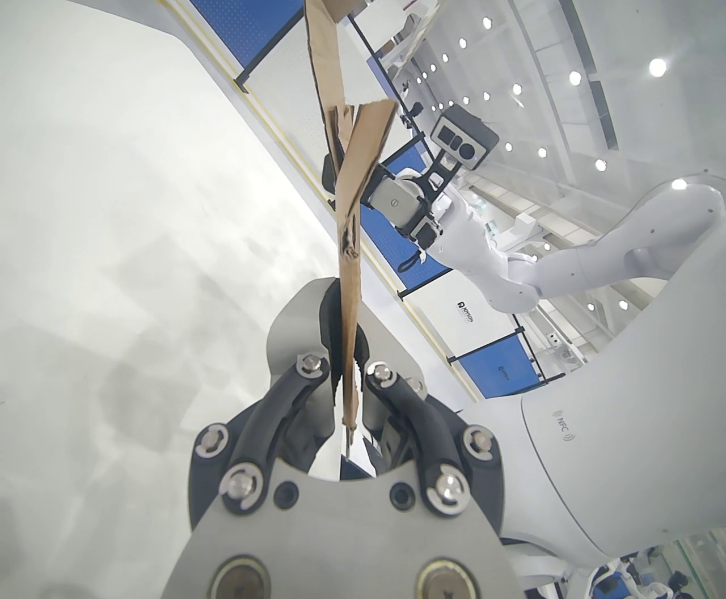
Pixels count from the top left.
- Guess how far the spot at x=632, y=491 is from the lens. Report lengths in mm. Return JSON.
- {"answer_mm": 240}
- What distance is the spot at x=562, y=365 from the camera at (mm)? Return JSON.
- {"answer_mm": 4622}
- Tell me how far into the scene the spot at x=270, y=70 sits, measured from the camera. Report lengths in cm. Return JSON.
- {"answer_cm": 237.7}
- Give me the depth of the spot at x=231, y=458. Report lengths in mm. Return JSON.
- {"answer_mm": 64}
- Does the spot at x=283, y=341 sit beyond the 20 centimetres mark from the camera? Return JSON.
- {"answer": false}
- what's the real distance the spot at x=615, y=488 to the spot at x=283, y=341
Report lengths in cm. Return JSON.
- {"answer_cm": 37.7}
